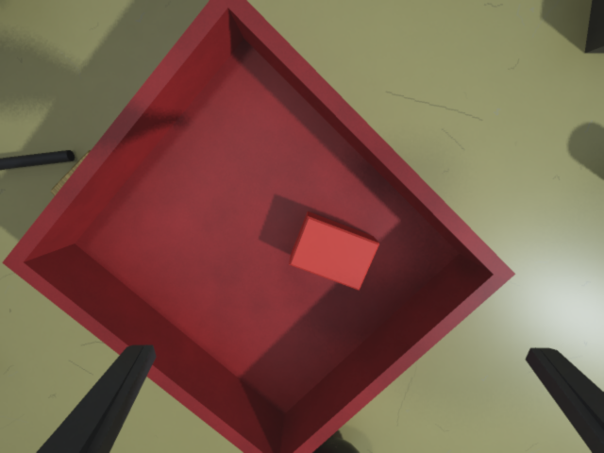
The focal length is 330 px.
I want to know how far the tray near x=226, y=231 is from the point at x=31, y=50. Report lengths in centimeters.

About 15.3 cm.

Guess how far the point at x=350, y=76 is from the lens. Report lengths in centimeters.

About 19.4 cm.

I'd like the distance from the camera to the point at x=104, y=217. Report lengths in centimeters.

About 20.9 cm.

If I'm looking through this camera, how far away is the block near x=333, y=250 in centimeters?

About 19.1 cm.

